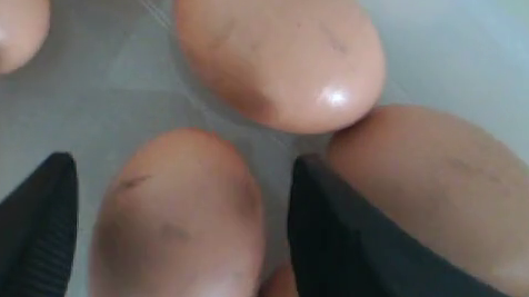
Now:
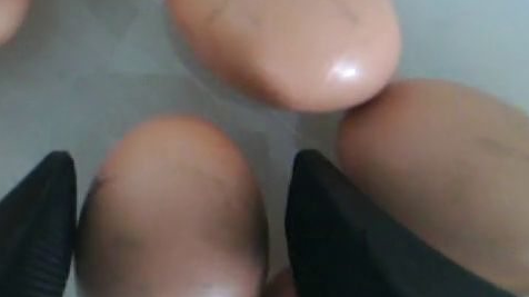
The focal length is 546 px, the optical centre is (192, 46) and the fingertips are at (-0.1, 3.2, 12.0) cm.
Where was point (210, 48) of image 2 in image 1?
[214, 71]
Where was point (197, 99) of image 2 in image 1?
[199, 118]
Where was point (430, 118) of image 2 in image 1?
[409, 140]
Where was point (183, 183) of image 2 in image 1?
[192, 189]
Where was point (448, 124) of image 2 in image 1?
[424, 145]
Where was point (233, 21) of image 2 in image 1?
[236, 47]
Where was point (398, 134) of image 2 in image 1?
[380, 152]
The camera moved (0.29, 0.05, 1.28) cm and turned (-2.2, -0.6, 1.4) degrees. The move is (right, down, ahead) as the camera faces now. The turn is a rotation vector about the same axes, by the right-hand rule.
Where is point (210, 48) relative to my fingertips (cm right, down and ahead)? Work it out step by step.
Match in image 1: (214, 71)
Lens distortion: small
Without the rotation = (214, 71) rotated by (2.2, 0.6, -1.4) degrees = (220, 49)
Shift in x = 220 − 210 = 10 px
Pixels from centre = 220 − 192 = 28 px
Depth = (focal length × move right − pixels from centre × move ahead) / shift = (546 × 0.29 − 28 × 1.28) / 10 = (158.34 − 35.84) / 10 = 122.5 / 10 = 12.2 cm
Right of the camera = (x − centre x) × depth / focal length = (210 − 192) × 12.2 / 546 = 0.4 cm
Down from the camera = (y − centre y) × depth / focal length = (48 − 46) × 12.2 / 546 = 0.0 cm
From the fingertips = (right, down, depth) − fingertips = (0.4, 0.0, 12.2) − (-0.1, 3.2, 12.0) = (0.5, -3.2, 0.2) cm
Between the fingers? no
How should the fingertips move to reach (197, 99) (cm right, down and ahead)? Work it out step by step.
Match in image 1: (199, 118)
Lens distortion: small
Without the rotation = (199, 118) rotated by (2.2, 0.6, -1.4) degrees = (206, 97)
Shift in x = 206 − 197 = 9 px, too small to triangulate
Estimated depth ≈ 15.4 cm
Right of the camera = (x − centre x) × depth / focal length = (197 − 192) × 15.4 / 546 = 0.1 cm
Down from the camera = (y − centre y) × depth / focal length = (99 − 46) × 15.4 / 546 = 1.5 cm
From the fingertips = (right, down, depth) − fingertips = (0.1, 1.5, 15.4) − (-0.1, 3.2, 12.0) = (0.2, -1.7, 3.4) cm
Between the fingers? no
